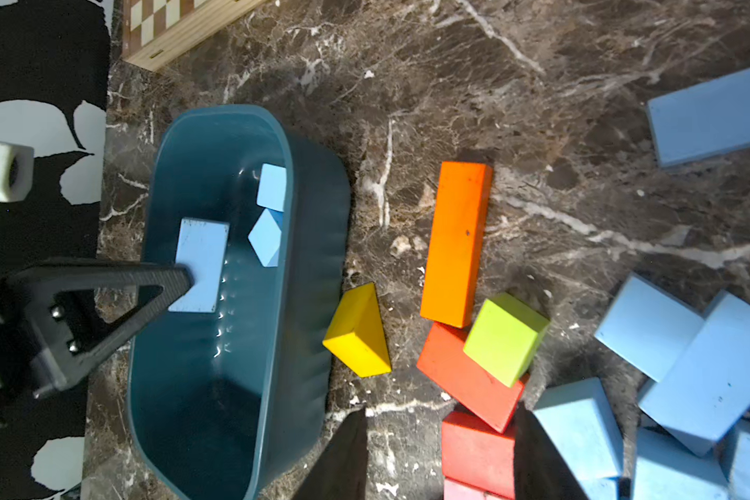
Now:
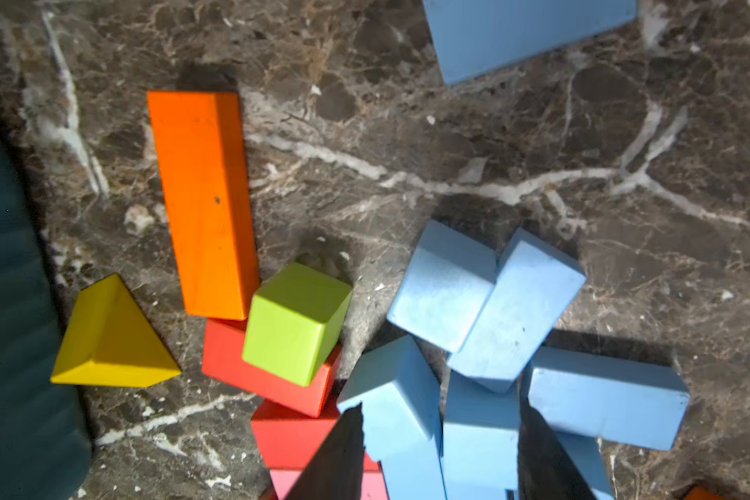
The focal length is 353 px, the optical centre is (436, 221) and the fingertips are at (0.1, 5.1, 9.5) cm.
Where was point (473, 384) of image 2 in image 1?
[666, 437]
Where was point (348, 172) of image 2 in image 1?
[563, 227]
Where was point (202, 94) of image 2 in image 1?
[477, 164]
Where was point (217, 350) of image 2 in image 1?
[433, 351]
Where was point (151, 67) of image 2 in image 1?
[441, 150]
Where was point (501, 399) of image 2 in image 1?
[700, 461]
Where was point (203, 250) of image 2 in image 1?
[447, 267]
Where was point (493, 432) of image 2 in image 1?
[697, 483]
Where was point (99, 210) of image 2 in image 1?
[378, 236]
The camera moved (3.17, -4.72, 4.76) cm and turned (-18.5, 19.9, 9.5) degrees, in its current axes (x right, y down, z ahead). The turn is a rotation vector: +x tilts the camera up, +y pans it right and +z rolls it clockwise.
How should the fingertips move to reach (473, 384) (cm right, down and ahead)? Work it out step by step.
Match in image 1: (666, 437)
Lens distortion: small
Without the rotation = (666, 437) rotated by (18.5, -19.9, -9.5) degrees = (520, 262)
Parallax in y = 262 − 384 = -122 px
Pixels from centre = 262 − 221 = 41 px
Depth = (focal length × move down − pixels from centre × move ahead) / parallax = (353 × (-4.72) − 41 × 4.76) / (-122) = (-1666.16 − 195.16) / (-122) = -1861.32 / (-122) = 15.3 cm
Right of the camera ≈ 1.6 cm
Down from the camera ≈ 6.5 cm
Offset = (right, down, depth) − fingertips = (1.6, 6.5, 15.3) − (0.1, 5.1, 9.5) = (1.5, 1.4, 5.8) cm
Between the fingers? no
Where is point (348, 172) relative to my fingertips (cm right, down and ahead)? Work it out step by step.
Match in image 1: (563, 227)
Lens distortion: small
Without the rotation = (563, 227) rotated by (18.5, -19.9, -9.5) degrees = (428, 101)
Parallax in x = 428 − 348 = 80 px
Pixels from centre = 428 − 436 = -8 px
Depth = (focal length × move right − pixels from centre × move ahead) / parallax = (353 × 3.17 − (-8) × 4.76) / 80 = (1119.01 − (-38.08)) / 80 = 1157.09 / 80 = 14.5 cm
Right of the camera = (x − centre x) × depth / focal length = (348 − 436) × 14.5 / 353 = -3.6 cm
Down from the camera = (y − centre y) × depth / focal length = (172 − 221) × 14.5 / 353 = -2.0 cm
Offset = (right, down, depth) − fingertips = (-3.6, -2.0, 14.5) − (0.1, 5.1, 9.5) = (-3.7, -7.1, 5.0) cm
Between the fingers? no
